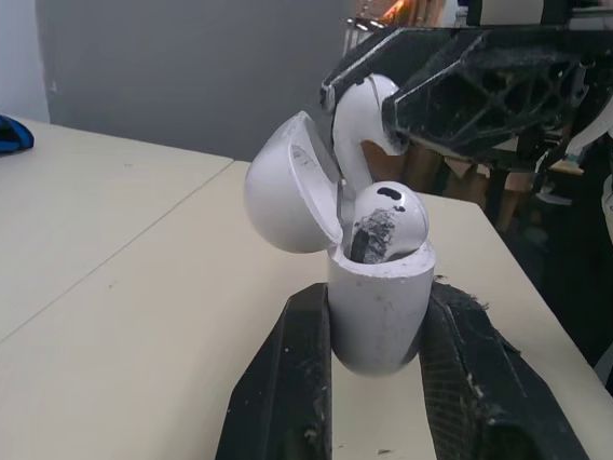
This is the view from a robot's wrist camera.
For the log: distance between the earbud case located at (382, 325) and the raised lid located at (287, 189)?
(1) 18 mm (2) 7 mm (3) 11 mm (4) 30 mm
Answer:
(4) 30 mm
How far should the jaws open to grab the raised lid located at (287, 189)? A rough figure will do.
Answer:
18 mm.
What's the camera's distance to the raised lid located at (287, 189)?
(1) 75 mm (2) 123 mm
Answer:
(1) 75 mm
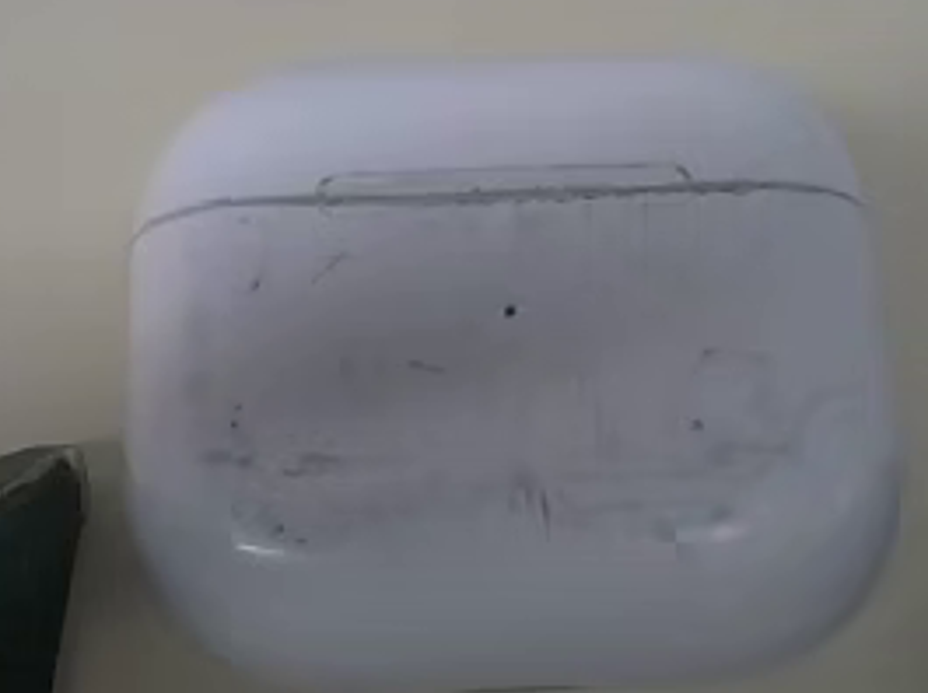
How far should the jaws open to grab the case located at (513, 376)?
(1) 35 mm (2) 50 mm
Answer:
(2) 50 mm
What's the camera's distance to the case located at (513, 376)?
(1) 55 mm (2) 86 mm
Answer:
(2) 86 mm
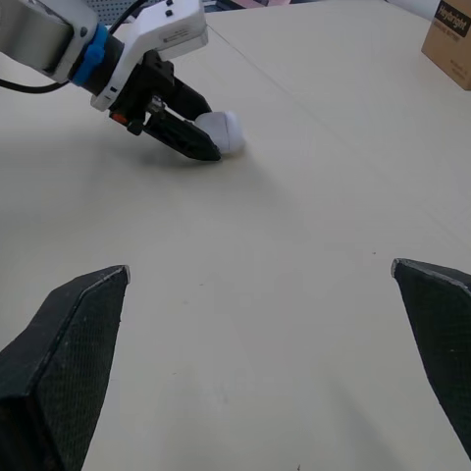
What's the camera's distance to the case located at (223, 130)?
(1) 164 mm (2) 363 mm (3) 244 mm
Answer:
(2) 363 mm
